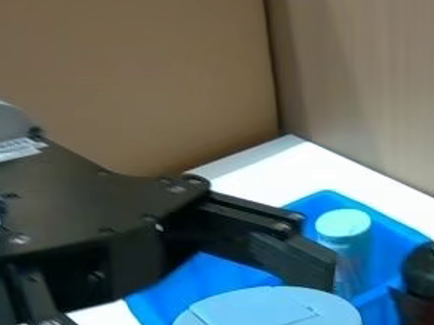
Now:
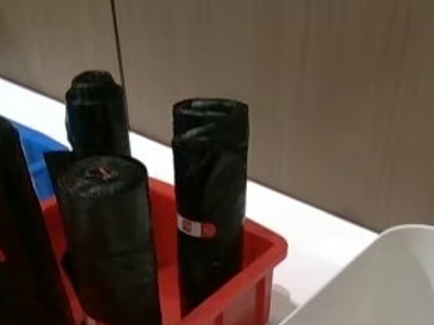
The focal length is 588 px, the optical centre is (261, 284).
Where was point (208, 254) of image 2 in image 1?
out of view
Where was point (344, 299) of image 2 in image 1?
out of view
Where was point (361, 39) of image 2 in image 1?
out of view
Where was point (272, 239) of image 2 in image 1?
out of view
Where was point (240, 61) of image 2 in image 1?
out of view
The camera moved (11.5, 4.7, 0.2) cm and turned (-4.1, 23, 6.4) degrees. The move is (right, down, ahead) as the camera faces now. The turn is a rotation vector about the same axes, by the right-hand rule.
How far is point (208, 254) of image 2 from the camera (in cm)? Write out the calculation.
In image 1: out of view, so can't triangulate
Estimated depth ≈ 38.7 cm
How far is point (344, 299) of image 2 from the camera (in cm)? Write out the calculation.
In image 1: out of view, so can't triangulate
Estimated depth ≈ 32.6 cm
